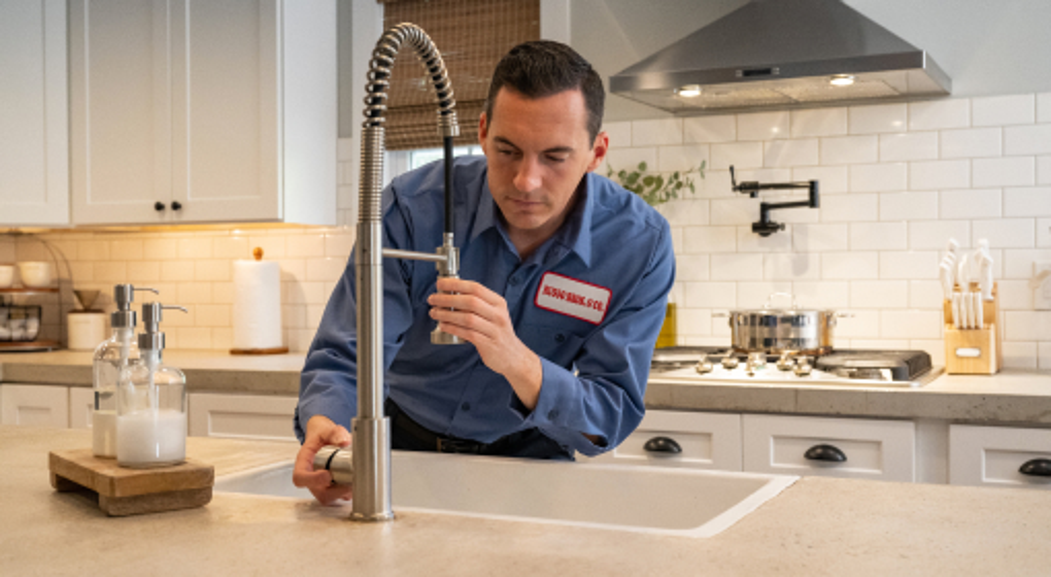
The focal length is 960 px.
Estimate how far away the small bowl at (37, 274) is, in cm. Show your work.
Endpoints: (19, 274), (52, 274)
Physical size ≈ 13.3 cm
Apparent size = 52 − 19 = 33 px
Depth = focal length × physical size / apparent size = 960 × 13.3 / 33 = 386.9 cm
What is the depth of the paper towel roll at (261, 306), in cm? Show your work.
Endpoints: (260, 260), (258, 353)
Physical size ≈ 34.8 cm
Apparent size = √((260 − 258)² + (353 − 260)²) = 93 px
Depth = focal length × physical size / apparent size = 960 × 34.8 / 93 = 359.2 cm
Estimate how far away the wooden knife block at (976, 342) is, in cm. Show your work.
Endpoints: (984, 300), (984, 374)
Physical size ≈ 20.7 cm
Apparent size = 374 − 300 = 74 px
Depth = focal length × physical size / apparent size = 960 × 20.7 / 74 = 268.5 cm
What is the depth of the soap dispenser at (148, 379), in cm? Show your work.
Endpoints: (151, 302), (151, 467)
Physical size ≈ 19.6 cm
Apparent size = 467 − 302 = 165 px
Depth = focal length × physical size / apparent size = 960 × 19.6 / 165 = 114.0 cm
